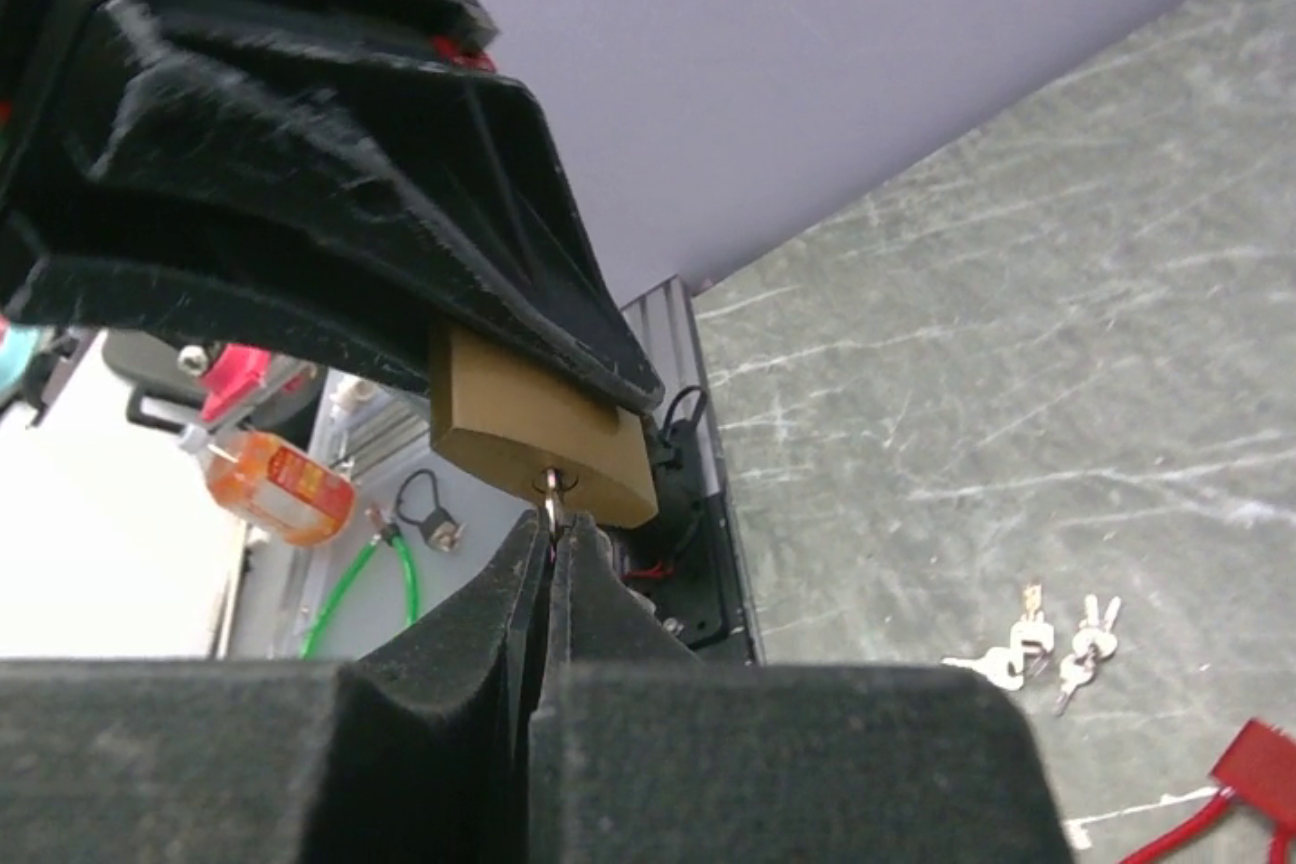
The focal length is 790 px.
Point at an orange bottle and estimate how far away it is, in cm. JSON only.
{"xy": [268, 485], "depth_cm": 85.5}
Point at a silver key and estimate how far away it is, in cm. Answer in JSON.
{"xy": [1078, 669], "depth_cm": 38.2}
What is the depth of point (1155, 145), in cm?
52.5
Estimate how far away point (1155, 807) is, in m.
0.34
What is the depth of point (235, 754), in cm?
3.1
